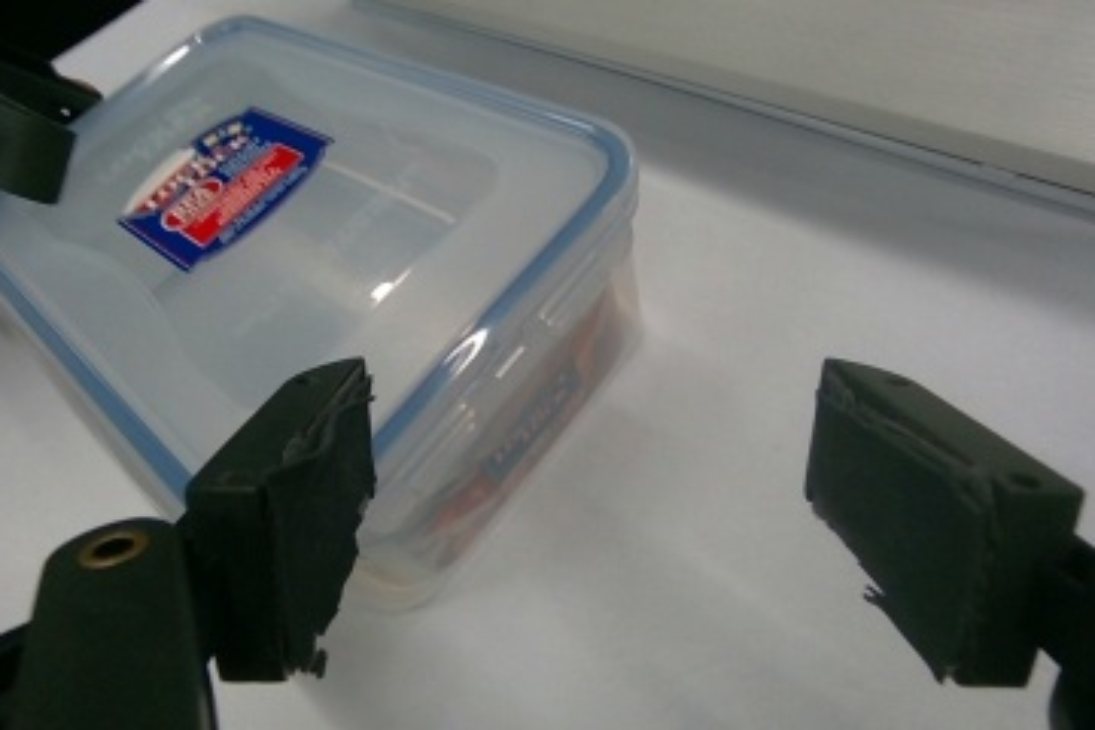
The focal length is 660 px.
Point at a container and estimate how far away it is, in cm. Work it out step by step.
Location: (317, 260)
Opposite edges: (137, 482), (459, 78)
Apparent size = sqrt((459 - 137)^2 + (482 - 78)^2) = 517 px
Real size: about 12.7 cm
Distance = focal length * real size / apparent size = 660 * 12.7 / 517 = 16.2 cm
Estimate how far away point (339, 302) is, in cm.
14.7
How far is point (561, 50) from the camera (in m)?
0.290
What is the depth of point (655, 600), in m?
0.165
